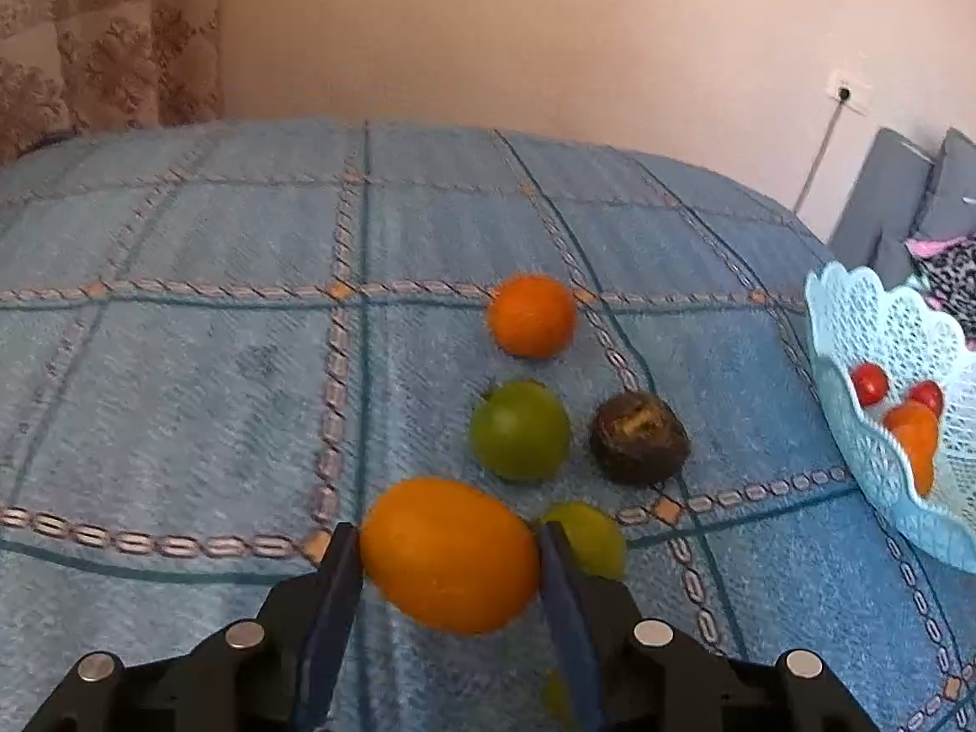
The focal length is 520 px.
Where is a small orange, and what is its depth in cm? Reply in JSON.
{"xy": [533, 315], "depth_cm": 21.0}
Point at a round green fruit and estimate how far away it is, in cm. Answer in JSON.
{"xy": [520, 431], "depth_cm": 16.7}
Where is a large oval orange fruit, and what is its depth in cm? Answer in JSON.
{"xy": [451, 555], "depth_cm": 10.9}
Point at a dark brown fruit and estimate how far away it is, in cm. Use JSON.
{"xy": [640, 437], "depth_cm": 17.8}
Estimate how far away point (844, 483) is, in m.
0.197
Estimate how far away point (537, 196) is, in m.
0.345
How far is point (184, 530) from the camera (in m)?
0.149
